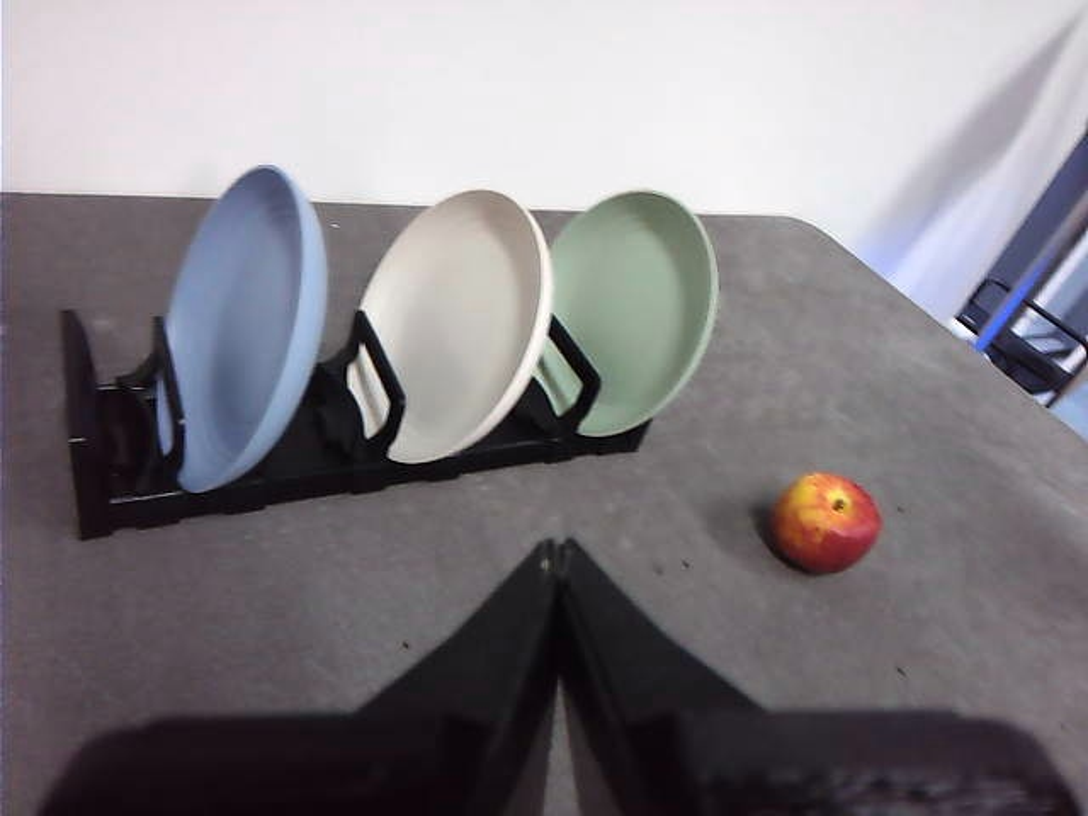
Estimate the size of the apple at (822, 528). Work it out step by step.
True size ≈ 7.6 cm
Opposite edges: (802, 569), (847, 479)
Apparent size = √((847 - 802)² + (569 - 479)²) = 101 px
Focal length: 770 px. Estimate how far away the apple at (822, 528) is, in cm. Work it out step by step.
Depth = focal length × true size / apparent size = 770 × 7.6 / 101 = 57.9 cm
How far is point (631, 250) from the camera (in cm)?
63.6
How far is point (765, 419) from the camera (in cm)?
74.7
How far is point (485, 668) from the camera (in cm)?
8.8
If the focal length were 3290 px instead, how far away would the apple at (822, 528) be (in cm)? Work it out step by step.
Depth = focal length × true size / apparent size = 3290 × 7.6 / 101 = 247.6 cm
